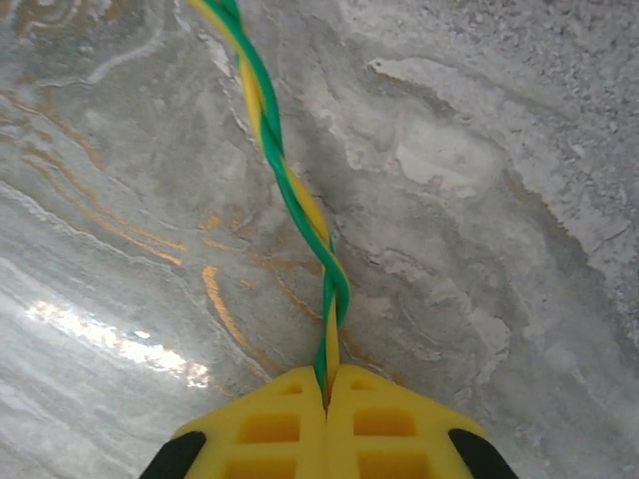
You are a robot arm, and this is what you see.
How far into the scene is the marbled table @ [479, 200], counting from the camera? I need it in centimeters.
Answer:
Approximately 9.0 centimeters.
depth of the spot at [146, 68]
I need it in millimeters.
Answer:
86 millimeters, roughly.
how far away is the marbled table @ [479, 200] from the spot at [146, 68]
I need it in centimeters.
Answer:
Estimated: 8.1 centimeters.
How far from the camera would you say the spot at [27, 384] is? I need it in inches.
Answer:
3.7 inches, roughly.
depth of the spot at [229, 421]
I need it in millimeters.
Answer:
Depth: 68 millimeters.
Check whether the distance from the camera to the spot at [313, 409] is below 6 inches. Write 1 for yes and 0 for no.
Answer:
1
